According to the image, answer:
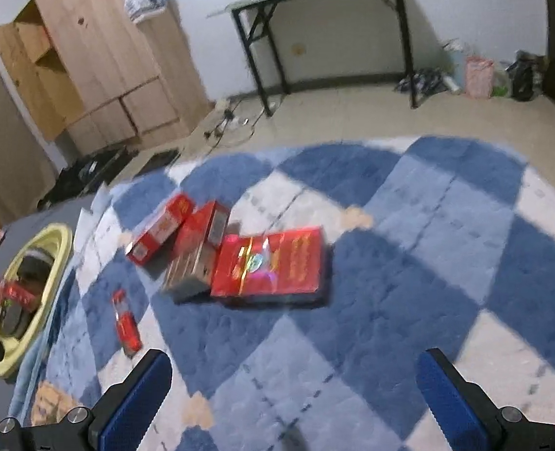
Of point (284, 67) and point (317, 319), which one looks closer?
point (317, 319)

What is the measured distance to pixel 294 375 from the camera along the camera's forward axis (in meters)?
0.21

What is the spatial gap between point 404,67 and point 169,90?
5.220ft

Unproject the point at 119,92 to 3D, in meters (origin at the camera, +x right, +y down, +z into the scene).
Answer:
(-1.112, -0.968, 1.818)

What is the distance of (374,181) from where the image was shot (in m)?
0.33

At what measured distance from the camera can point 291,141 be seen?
1.61 meters

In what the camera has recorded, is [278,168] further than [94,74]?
No

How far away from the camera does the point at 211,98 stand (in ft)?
7.45

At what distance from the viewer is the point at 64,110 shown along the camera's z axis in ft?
6.08

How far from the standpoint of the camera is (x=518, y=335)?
6.47 inches

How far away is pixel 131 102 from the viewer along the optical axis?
188.2cm

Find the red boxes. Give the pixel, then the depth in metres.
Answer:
[267, 261], 0.258 metres

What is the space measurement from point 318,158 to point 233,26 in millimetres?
2007

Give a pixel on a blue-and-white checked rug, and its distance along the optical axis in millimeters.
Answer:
(386, 274), 240 millimeters

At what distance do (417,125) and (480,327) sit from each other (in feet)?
4.96

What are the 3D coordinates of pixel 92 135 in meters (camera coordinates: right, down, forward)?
(-1.483, -0.769, 2.074)

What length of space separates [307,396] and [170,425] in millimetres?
124

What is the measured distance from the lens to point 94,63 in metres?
1.65

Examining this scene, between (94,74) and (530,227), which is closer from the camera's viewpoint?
(530,227)
